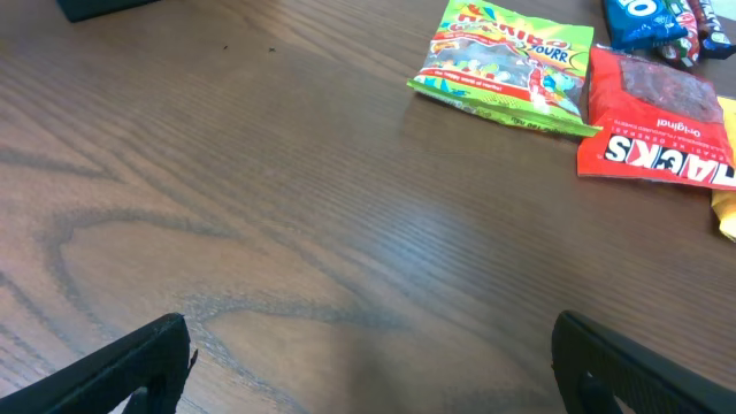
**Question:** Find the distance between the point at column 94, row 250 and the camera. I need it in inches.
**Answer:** 8.0 in.

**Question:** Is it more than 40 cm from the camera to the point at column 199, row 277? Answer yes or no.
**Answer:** No.

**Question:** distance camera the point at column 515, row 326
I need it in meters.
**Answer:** 0.206 m.

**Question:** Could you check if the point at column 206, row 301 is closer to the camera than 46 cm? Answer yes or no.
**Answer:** Yes.

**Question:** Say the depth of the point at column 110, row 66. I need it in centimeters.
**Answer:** 28.2 cm.

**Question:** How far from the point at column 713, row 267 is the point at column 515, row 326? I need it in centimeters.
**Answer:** 15.2 cm.

